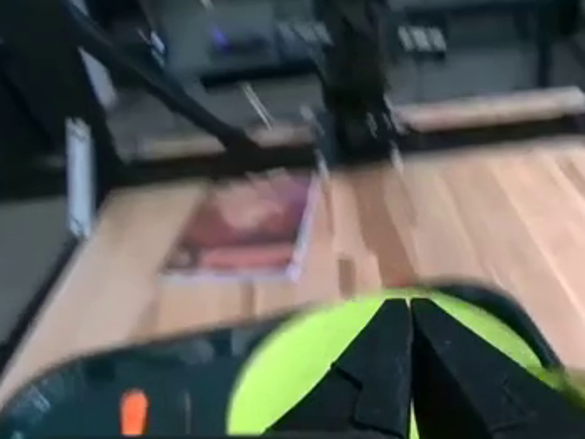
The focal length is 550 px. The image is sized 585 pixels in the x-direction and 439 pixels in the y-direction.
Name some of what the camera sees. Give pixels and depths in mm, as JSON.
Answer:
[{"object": "plate", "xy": [317, 351], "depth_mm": 477}]

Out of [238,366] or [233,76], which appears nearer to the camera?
[238,366]

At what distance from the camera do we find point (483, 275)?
550mm

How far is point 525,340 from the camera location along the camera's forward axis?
43.6 centimetres

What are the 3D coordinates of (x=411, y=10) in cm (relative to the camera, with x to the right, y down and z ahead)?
(24.2, -42.3, 108.1)

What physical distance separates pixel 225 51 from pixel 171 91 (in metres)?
0.418

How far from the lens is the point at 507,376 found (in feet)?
0.224

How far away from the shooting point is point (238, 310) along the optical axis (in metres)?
0.562

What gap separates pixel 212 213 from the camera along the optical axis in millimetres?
726

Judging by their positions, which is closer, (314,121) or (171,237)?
(171,237)

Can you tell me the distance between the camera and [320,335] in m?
0.488

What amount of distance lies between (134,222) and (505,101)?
62.8cm

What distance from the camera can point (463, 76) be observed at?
335.5 cm

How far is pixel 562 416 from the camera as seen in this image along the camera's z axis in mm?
57

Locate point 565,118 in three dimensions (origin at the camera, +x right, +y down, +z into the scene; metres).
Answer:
(0.422, -0.157, 0.794)

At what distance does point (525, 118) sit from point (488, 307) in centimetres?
45.0

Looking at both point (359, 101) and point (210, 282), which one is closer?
point (210, 282)

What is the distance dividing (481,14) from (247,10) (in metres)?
0.603
